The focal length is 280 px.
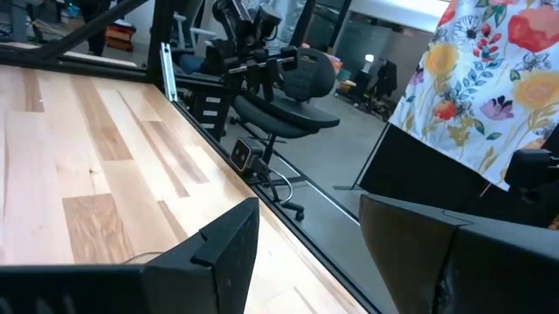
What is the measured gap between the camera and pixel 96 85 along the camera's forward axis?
624 mm

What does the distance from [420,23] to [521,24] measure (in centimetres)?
228.9

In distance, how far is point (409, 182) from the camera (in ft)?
5.695

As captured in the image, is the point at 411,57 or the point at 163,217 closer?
the point at 163,217

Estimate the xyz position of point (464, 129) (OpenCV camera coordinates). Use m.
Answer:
(0.888, -0.149, 1.366)

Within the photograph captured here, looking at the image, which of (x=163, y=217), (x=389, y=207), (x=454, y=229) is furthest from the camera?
(x=163, y=217)

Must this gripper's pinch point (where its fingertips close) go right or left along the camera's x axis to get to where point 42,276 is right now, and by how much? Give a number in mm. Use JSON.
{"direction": "left", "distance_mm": 43}

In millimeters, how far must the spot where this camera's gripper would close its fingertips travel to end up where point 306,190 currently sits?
1859

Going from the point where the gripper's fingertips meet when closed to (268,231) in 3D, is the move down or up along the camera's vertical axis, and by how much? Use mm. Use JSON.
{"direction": "down", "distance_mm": 74}

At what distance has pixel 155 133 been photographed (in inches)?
20.28

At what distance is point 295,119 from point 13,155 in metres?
1.195

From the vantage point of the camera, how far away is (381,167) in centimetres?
196.1

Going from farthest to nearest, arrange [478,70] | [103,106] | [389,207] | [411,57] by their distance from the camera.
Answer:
[411,57] > [478,70] > [103,106] > [389,207]

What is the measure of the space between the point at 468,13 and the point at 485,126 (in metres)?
0.591

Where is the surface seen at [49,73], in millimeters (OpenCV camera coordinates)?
(-500, -186, 601)

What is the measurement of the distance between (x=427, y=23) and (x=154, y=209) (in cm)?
371.2

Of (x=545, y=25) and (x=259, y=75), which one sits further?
(x=545, y=25)

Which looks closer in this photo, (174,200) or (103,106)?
(174,200)

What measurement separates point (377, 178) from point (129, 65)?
5.532 feet

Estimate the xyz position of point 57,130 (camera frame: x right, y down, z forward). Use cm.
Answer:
(-33.3, -4.4, 41.5)

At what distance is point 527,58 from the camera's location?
117.3 cm

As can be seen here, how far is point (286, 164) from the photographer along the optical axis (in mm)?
2229

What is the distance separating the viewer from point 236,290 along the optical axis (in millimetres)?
78

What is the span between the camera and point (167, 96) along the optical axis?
2.320 ft

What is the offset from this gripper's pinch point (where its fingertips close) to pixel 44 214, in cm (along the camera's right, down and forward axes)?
(-24.4, 3.4, 16.6)

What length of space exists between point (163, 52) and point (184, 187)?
1.561ft

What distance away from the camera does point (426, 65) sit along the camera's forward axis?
1.604m
